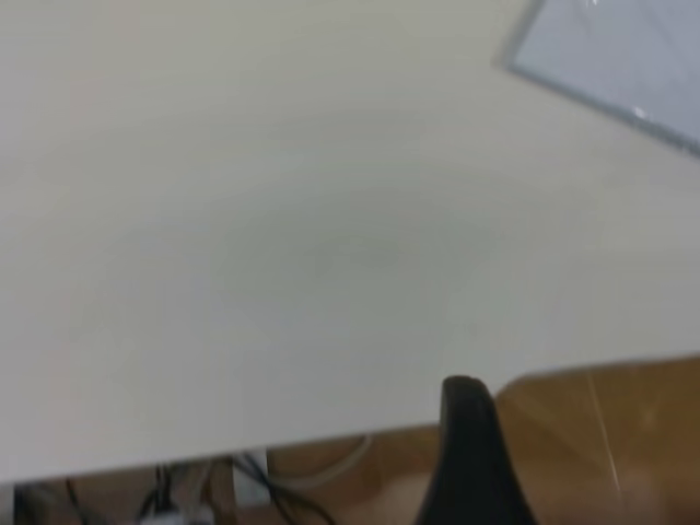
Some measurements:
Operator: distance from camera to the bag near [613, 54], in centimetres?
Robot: 52 cm.
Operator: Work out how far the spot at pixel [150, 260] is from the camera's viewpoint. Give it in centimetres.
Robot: 48 cm.
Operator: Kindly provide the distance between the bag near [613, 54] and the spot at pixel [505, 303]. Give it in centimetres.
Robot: 22 cm.
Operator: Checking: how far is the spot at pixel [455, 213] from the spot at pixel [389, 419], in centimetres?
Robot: 16 cm.
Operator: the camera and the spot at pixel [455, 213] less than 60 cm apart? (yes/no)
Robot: Yes.
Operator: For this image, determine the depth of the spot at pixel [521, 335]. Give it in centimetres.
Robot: 46 cm.
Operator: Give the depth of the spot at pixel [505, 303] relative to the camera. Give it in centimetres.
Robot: 46 cm.
